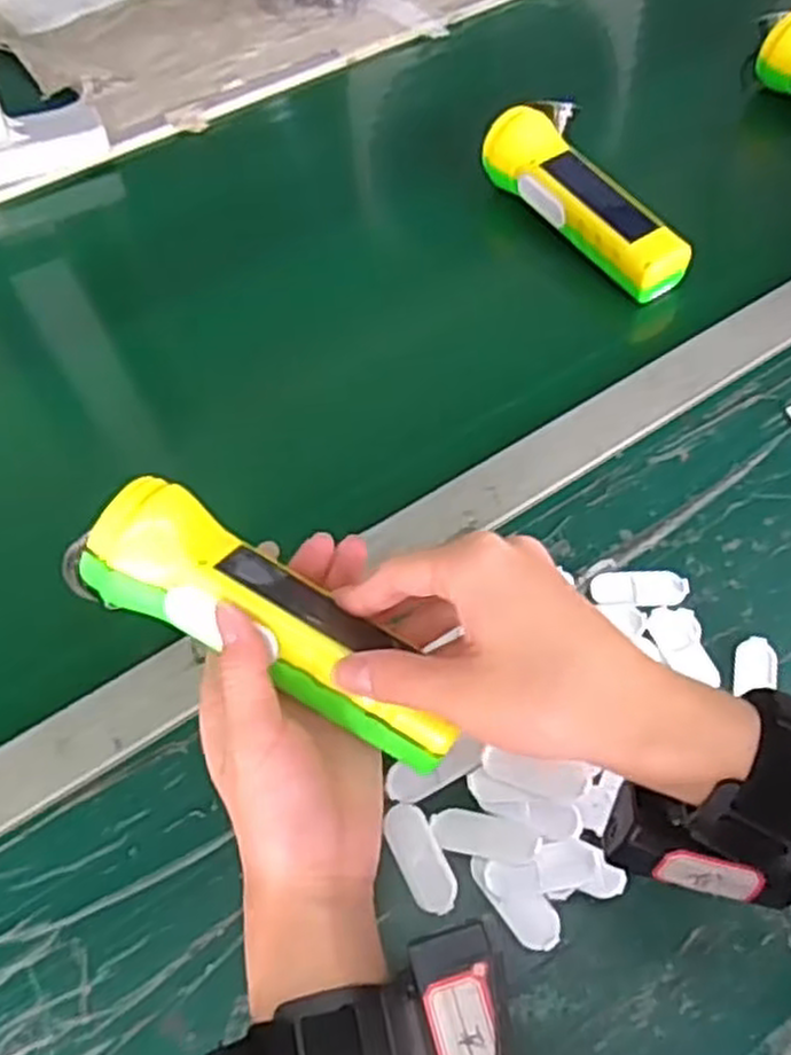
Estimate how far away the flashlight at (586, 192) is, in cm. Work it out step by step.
Edge pixels: (505, 109), (661, 297)
Real size ≈ 16.3 cm
Size in the image = √((661 - 505)² + (297 - 109)²) = 244 px
Focal length ≈ 860 px
Depth = focal length × real size / size in the image = 860 × 16.3 / 244 = 57.5 cm
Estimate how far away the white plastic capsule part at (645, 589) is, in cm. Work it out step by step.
Edge pixels: (588, 589), (690, 589)
Real size ≈ 5.3 cm
Size in the image = 690 - 588 = 102 px
Depth = focal length × real size / size in the image = 860 × 5.3 / 102 = 44.7 cm
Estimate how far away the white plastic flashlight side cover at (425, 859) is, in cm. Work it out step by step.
Edge pixels: (394, 806), (447, 914)
Real size ≈ 5.3 cm
Size in the image = √((447 - 394)² + (914 - 806)²) = 120 px
Depth = focal length × real size / size in the image = 860 × 5.3 / 120 = 38.0 cm
